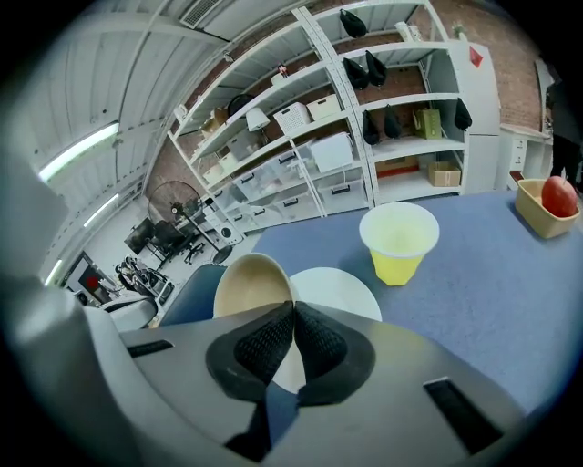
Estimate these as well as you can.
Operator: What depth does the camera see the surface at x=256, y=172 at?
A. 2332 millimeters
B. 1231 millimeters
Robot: B
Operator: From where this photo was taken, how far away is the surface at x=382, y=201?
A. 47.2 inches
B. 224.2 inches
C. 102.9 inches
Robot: A
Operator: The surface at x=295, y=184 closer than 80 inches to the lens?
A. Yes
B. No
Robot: A
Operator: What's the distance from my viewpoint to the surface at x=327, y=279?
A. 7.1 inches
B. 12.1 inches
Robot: A
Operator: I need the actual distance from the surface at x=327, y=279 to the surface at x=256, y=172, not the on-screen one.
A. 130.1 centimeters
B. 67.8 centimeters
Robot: A
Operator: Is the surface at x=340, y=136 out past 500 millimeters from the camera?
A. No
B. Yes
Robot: B
